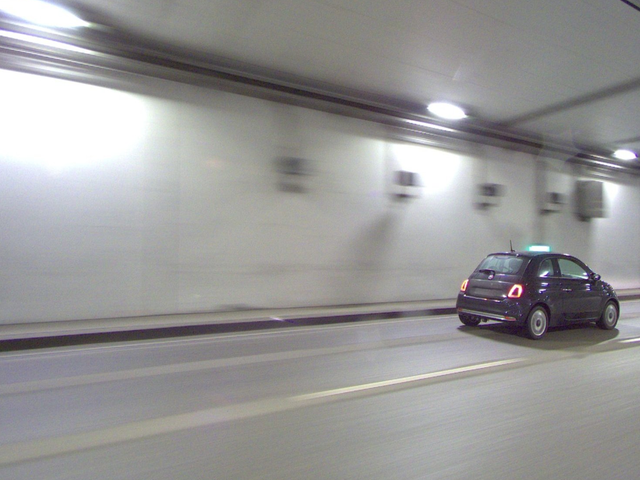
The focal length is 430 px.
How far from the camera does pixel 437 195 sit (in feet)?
38.2

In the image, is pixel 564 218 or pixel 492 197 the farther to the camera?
pixel 564 218

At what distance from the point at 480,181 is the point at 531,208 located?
2.84 m

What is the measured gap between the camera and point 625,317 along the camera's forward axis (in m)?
8.91

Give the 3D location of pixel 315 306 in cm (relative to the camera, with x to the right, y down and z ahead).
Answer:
(-8, 125, 837)

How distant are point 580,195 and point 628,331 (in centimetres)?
862

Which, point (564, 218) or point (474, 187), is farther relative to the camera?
point (564, 218)

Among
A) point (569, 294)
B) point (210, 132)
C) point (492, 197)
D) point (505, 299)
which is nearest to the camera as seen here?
point (505, 299)

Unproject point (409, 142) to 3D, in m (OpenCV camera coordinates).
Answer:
(2.35, -2.43, 11.13)

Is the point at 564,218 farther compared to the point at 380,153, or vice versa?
the point at 564,218

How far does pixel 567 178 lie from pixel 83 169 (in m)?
14.3

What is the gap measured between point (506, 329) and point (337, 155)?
5.30m

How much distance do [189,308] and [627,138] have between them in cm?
1490

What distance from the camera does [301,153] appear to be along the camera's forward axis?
9142 mm

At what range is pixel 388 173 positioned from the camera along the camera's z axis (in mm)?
10808

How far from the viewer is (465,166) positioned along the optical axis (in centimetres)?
1215

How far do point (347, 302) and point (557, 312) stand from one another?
155 inches

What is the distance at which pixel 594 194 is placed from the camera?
14.5m

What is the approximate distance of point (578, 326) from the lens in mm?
7723

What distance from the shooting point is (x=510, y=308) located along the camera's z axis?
7085 mm

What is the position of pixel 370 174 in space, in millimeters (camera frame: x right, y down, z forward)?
(1259, -1539, 10584)

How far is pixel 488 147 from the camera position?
12.6 m

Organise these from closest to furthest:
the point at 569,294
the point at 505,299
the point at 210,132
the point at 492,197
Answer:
the point at 505,299 → the point at 569,294 → the point at 210,132 → the point at 492,197
